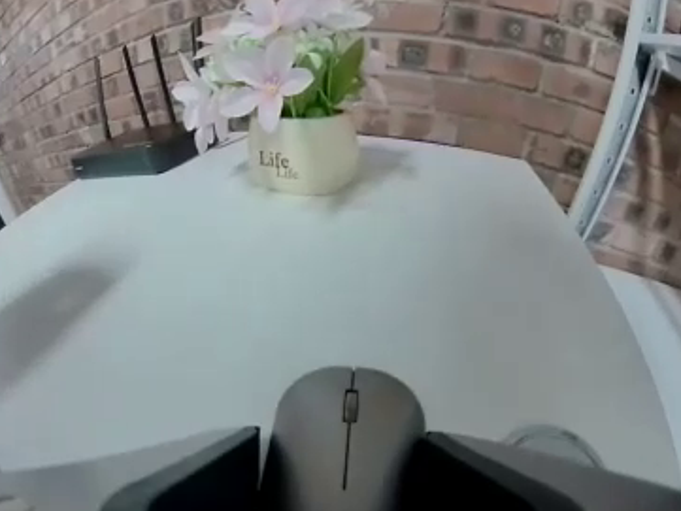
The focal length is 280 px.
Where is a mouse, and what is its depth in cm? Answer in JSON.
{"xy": [340, 508], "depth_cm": 7.6}
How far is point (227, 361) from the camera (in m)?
0.15
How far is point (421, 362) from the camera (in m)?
0.14
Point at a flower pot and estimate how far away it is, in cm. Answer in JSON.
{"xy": [310, 155], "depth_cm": 26.3}
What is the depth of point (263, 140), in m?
0.27
